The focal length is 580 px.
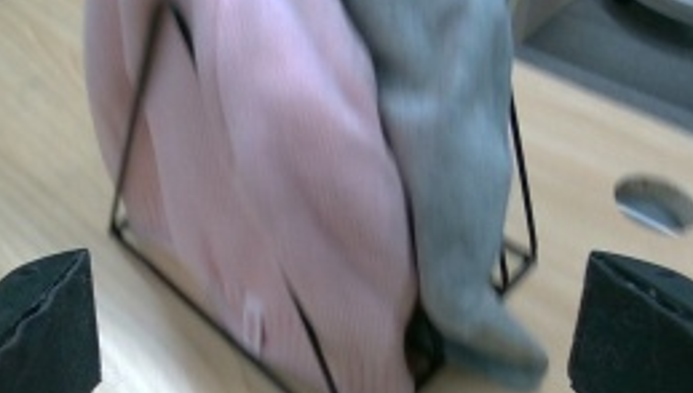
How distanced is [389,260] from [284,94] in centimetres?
7.3

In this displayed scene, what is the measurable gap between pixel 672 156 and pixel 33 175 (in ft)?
1.405

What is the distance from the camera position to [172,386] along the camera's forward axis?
0.268 metres

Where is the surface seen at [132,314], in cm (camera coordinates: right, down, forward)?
(-11.3, 6.2, 29.4)

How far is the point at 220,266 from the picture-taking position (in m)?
0.255

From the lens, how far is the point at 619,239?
36.2 cm

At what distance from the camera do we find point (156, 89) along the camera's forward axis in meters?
0.201

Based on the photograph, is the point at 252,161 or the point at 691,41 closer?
the point at 252,161

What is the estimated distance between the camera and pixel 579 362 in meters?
0.096

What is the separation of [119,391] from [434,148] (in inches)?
7.38

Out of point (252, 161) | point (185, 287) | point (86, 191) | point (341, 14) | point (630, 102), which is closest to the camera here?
point (252, 161)

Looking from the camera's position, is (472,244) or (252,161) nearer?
(252,161)

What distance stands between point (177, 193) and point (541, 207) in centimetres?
23.7

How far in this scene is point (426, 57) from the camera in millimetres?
200

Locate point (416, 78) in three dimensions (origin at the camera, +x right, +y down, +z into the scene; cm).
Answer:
(2.2, -3.9, 20.1)

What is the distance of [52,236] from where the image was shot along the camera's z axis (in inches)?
12.83

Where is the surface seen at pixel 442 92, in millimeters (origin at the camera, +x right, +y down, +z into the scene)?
(31, -34, 198)

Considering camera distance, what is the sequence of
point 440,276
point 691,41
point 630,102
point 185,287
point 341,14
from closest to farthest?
point 341,14, point 440,276, point 185,287, point 630,102, point 691,41

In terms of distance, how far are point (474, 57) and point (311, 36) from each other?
57mm

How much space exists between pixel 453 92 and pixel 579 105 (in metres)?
0.295

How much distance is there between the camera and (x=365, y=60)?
19.7 centimetres

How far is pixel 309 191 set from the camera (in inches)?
6.95

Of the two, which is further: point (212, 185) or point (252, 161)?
point (212, 185)
